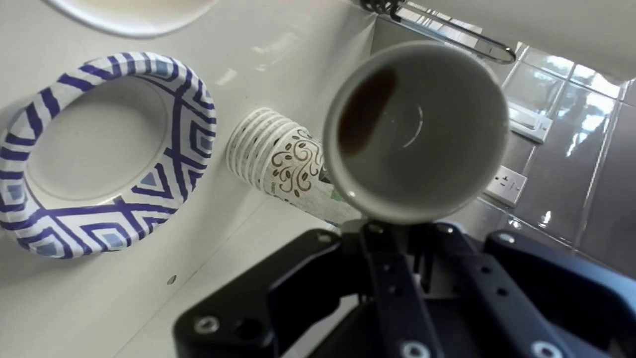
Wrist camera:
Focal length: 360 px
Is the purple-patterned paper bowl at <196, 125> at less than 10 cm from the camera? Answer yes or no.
No.
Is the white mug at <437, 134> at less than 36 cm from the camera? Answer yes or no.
Yes.
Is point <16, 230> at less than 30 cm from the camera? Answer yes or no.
Yes.
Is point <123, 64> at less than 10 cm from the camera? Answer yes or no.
No.
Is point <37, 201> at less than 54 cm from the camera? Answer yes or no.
Yes.
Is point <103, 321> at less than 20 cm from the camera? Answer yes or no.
No.
